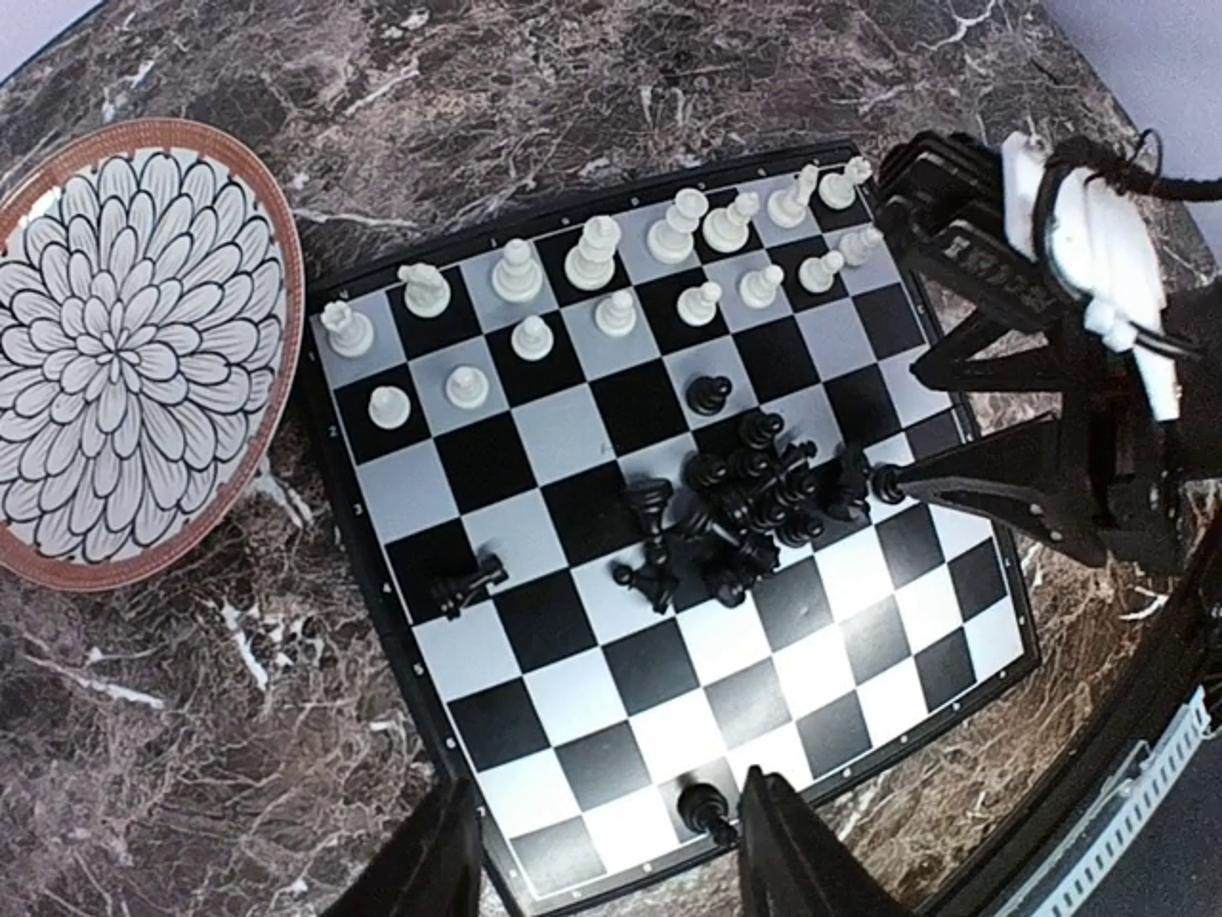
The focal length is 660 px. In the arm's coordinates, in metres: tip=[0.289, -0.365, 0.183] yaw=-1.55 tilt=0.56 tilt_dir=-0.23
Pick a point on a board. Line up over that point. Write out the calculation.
Board: at (583, 705)
Where the gripper would land: (545, 655)
Error right in the picture: about 0.015 m
Error up in the picture: about -0.020 m
Picture right, in the arm's axes = (cos(yaw), sin(yaw)) = (cos(-1.55), sin(-1.55)) = (0.021, -1.000)
Picture up, in the arm's axes = (-sin(yaw), cos(yaw)) = (1.000, 0.021)
Move = error right * picture right + error up * picture up = 0.015 * (0.021, -1.000) + (-0.020) * (1.000, 0.021) = (-0.020, -0.015) m
Target = tip + move = (0.289, -0.365) + (-0.020, -0.015) = (0.269, -0.380) m
Distance to move = sqrt((-0.020)^2 + (-0.015)^2) = 0.025 m
Lined up before moving (within 0.02 m)? 0.025 >= 0.02, so no
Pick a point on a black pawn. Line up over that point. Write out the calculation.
Black pawn: at (707, 396)
Where the gripper would land: (545, 655)
Error right in the picture: about 0.063 m
Error up in the picture: about 0.098 m
Picture right, in the arm's axes = (cos(yaw), sin(yaw)) = (cos(-1.55), sin(-1.55)) = (0.021, -1.000)
Picture up, in the arm's axes = (-sin(yaw), cos(yaw)) = (1.000, 0.021)
Move = error right * picture right + error up * picture up = 0.063 * (0.021, -1.000) + 0.098 * (1.000, 0.021) = (0.099, -0.061) m
Target = tip + move = (0.289, -0.365) + (0.099, -0.061) = (0.388, -0.426) m
Distance to move = sqrt(0.099^2 + (-0.061)^2) = 0.116 m
Lined up before moving (within 0.02 m)? 0.116 >= 0.02, so no
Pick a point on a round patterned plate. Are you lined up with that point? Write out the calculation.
Round patterned plate: at (149, 253)
Where the gripper would land: (545, 655)
Error right in the picture: about -0.182 m
Error up in the picture: about 0.171 m
Picture right, in the arm's axes = (cos(yaw), sin(yaw)) = (cos(-1.55), sin(-1.55)) = (0.021, -1.000)
Picture up, in the arm's axes = (-sin(yaw), cos(yaw)) = (1.000, 0.021)
Move = error right * picture right + error up * picture up = -0.182 * (0.021, -1.000) + 0.171 * (1.000, 0.021) = (0.167, 0.186) m
Target = tip + move = (0.289, -0.365) + (0.167, 0.186) = (0.456, -0.179) m
Distance to move = sqrt(0.167^2 + 0.186^2) = 0.250 m
Lined up (within 0.02 m)? 0.250 >= 0.02, so no
